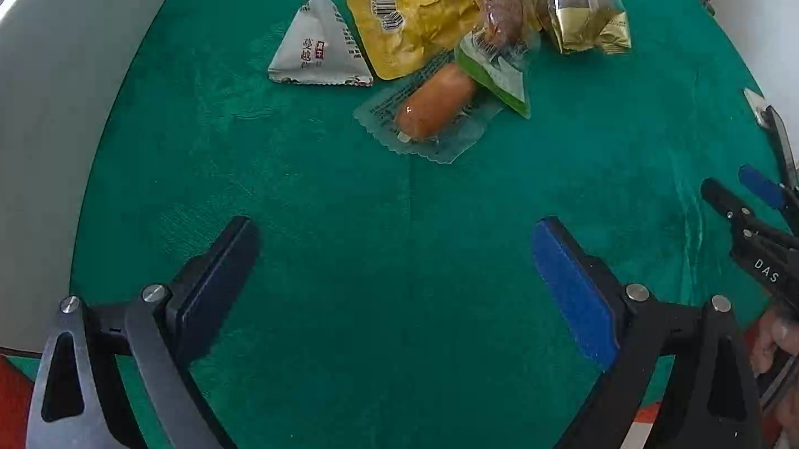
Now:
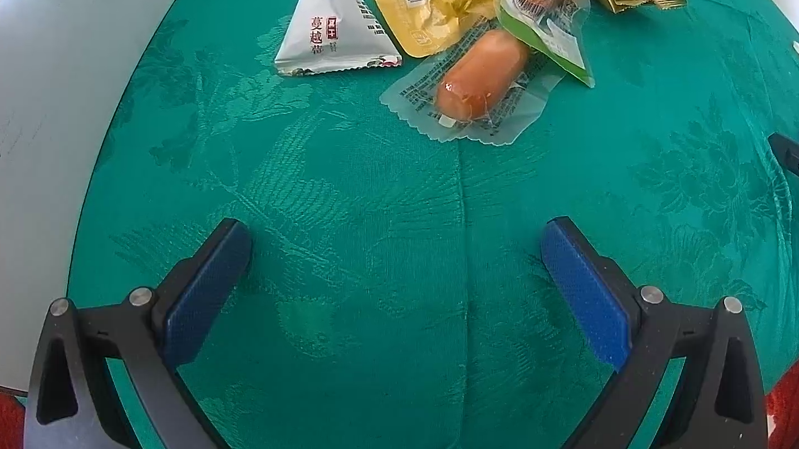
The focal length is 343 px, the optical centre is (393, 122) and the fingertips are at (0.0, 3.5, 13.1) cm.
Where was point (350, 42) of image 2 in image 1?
[333, 63]
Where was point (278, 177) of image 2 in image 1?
[266, 170]
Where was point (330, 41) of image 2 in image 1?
[317, 60]
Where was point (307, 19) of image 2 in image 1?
[300, 39]
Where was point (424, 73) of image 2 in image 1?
[390, 94]
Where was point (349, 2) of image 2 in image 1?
[336, 29]
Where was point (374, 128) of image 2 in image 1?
[346, 137]
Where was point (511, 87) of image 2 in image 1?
[458, 114]
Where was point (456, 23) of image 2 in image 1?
[422, 51]
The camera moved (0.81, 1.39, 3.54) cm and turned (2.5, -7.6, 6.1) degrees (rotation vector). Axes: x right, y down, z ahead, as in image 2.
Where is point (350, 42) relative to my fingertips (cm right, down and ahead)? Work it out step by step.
Match in image 1: (333, 63)
Lens distortion: small
With the camera's turn undone = (333, 63) rotated by (-2.5, 7.6, -6.1) degrees = (374, 83)
Shift in y = 83 − 42 = 41 px
Pixels from centre = 83 − 122 = -39 px
Depth = (focal length × move down − pixels from centre × move ahead) / shift = (343 × 1.39 − (-39) × 3.54) / 41 = (476.77 − (-138.06)) / 41 = 614.83 / 41 = 15.0 cm
Right of the camera = (x − centre x) × depth / focal length = (350 − 393) × 15.0 / 343 = -1.9 cm
Down from the camera = (y − centre y) × depth / focal length = (42 − 122) × 15.0 / 343 = -3.5 cm
Offset = (right, down, depth) − fingertips = (-1.9, -3.5, 15.0) − (0.0, 3.5, 13.1) = (-1.9, -7.0, 1.9) cm
Between the fingers? no
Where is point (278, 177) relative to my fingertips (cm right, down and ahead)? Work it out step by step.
Match in image 1: (266, 170)
Lens distortion: small
With the camera's turn undone = (266, 170) rotated by (-2.5, 7.6, -6.1) degrees = (321, 194)
Shift in x = 321 − 278 = 43 px
Pixels from centre = 321 − 393 = -72 px
Depth = (focal length × move right − pixels from centre × move ahead) / shift = (343 × 0.81 − (-72) × 3.54) / 43 = (277.83 − (-254.88)) / 43 = 532.71 / 43 = 12.4 cm
Right of the camera ≈ -4.4 cm
Down from the camera ≈ 2.1 cm
Offset = (right, down, depth) − fingertips = (-4.4, 2.1, 12.4) − (0.0, 3.5, 13.1) = (-4.4, -1.4, -0.7) cm
Between the fingers? maybe
